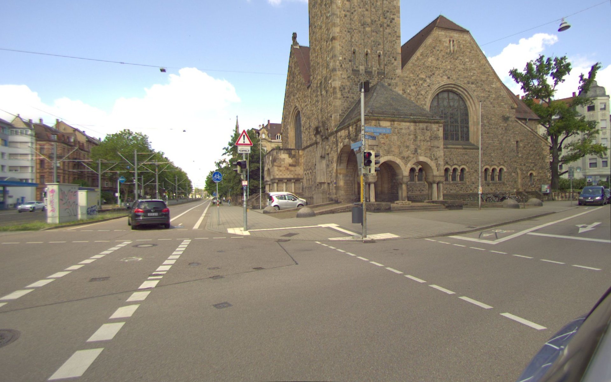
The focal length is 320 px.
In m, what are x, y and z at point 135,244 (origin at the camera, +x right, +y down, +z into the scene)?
(-5.57, 1.84, 10.58)

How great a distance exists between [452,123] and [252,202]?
77.8 feet

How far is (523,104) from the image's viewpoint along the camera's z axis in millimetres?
43517

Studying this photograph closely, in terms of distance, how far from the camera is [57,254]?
8615mm

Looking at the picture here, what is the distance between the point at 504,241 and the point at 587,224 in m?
6.77

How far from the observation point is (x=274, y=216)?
2264 centimetres

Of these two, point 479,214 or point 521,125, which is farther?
point 521,125

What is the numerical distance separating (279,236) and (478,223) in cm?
899

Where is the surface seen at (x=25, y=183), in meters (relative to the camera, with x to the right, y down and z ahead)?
(-52.85, -0.74, 60.58)

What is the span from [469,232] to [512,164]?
95.2 feet

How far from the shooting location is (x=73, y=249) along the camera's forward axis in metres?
9.44

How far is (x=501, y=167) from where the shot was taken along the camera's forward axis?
3532 cm

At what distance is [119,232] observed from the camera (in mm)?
13968

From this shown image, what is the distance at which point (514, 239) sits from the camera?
10379mm

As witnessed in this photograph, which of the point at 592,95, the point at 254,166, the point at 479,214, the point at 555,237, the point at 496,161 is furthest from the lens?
the point at 592,95

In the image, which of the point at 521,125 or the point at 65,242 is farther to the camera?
the point at 521,125

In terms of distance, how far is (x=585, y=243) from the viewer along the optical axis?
29.9 ft

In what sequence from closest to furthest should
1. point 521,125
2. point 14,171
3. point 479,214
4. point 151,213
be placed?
1. point 151,213
2. point 479,214
3. point 521,125
4. point 14,171

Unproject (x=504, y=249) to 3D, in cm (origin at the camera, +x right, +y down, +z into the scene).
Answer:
(555, 162, 861)

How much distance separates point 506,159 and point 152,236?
3717 centimetres

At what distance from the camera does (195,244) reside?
33.9 ft

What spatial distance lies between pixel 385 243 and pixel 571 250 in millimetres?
4763

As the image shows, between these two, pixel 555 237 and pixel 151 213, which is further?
pixel 151 213
